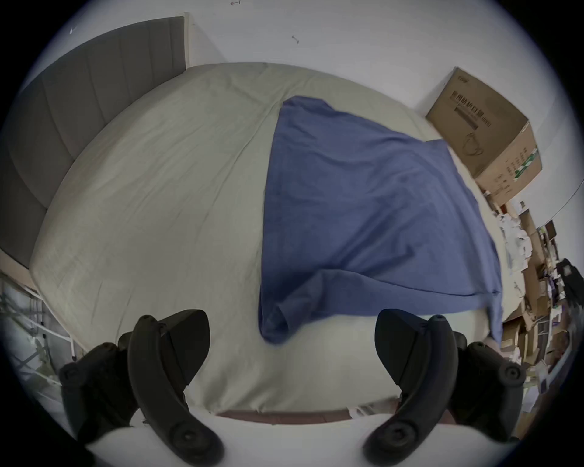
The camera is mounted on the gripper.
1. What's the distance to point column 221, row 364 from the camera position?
About 122 millimeters from the camera.
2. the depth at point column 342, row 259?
Its depth is about 187 millimeters.
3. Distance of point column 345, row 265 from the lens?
It's about 184 millimeters away.
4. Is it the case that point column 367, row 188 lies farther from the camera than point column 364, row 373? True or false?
True
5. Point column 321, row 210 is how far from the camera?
207 millimeters, roughly.
